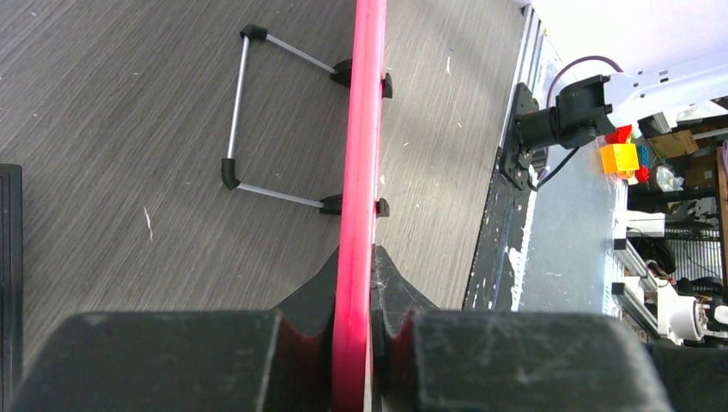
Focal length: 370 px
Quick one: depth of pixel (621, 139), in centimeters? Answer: 93.5 centimeters
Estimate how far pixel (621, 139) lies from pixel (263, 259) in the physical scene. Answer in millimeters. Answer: 989 millimeters
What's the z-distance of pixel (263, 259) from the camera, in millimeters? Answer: 323 millimeters
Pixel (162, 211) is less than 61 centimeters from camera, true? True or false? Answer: true
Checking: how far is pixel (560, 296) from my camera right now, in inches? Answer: 26.6 inches
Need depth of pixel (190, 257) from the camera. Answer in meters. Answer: 0.286 meters
